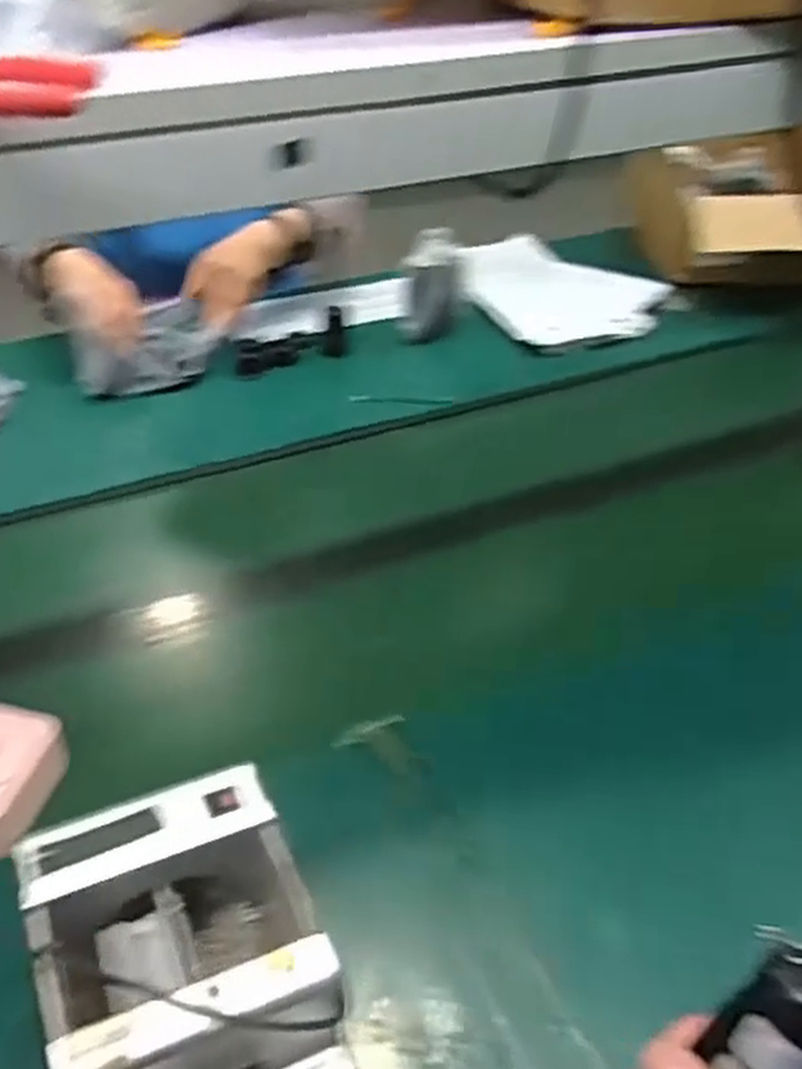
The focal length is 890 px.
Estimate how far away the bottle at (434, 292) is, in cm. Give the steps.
Opposite edges: (432, 228), (430, 341)
Real size ≈ 15.2 cm
Size in pixels = √((432 - 430)² + (341 - 228)²) = 113 px
Depth = focal length × real size / size in pixels = 890 × 15.2 / 113 = 119.7 cm
